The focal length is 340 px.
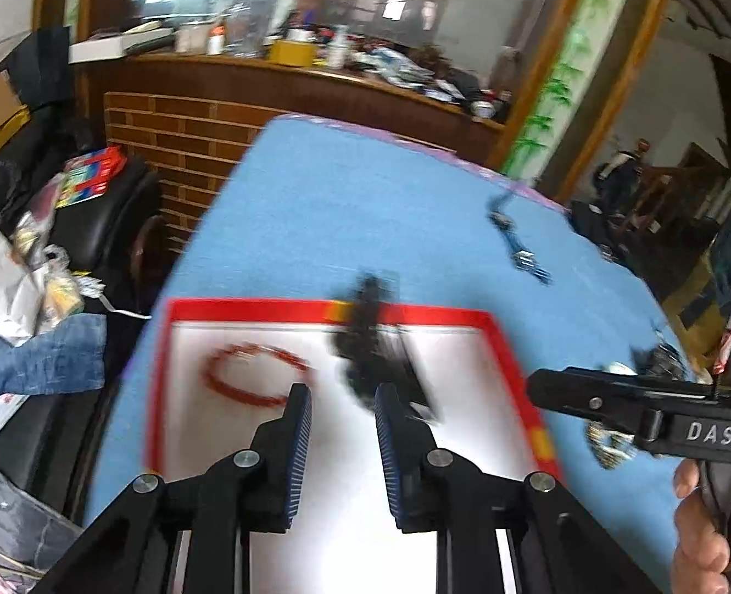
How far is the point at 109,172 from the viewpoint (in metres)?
0.604

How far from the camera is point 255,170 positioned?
0.396 metres

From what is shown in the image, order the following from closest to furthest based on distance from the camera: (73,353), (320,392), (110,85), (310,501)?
(310,501) < (320,392) < (73,353) < (110,85)

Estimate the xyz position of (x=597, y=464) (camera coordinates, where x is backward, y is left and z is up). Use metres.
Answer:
(-0.247, -0.234, -0.162)

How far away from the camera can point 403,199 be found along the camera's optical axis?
44.6 cm

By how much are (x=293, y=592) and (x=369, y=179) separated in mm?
465

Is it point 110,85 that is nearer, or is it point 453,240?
point 453,240

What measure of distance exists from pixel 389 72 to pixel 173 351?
77.9 centimetres

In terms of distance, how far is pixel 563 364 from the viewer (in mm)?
326

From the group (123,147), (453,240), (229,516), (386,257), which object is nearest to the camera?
(229,516)

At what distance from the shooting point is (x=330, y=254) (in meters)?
0.326

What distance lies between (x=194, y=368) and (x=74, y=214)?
28.60 inches

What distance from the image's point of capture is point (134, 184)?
67.9cm

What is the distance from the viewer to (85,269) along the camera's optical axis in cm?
57.3

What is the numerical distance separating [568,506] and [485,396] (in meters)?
0.211

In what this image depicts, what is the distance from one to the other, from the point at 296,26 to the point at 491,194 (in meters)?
0.605

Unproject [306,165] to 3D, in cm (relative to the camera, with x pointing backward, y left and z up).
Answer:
(-43.9, 7.9, 18.3)

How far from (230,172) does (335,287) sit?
66.2 centimetres

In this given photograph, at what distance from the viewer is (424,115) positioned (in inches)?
27.33

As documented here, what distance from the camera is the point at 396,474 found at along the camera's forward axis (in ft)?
0.249

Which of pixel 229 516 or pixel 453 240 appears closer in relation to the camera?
pixel 229 516

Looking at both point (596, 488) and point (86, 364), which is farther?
point (86, 364)

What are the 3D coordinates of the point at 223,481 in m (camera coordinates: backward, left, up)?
(-0.062, 0.031, -0.041)
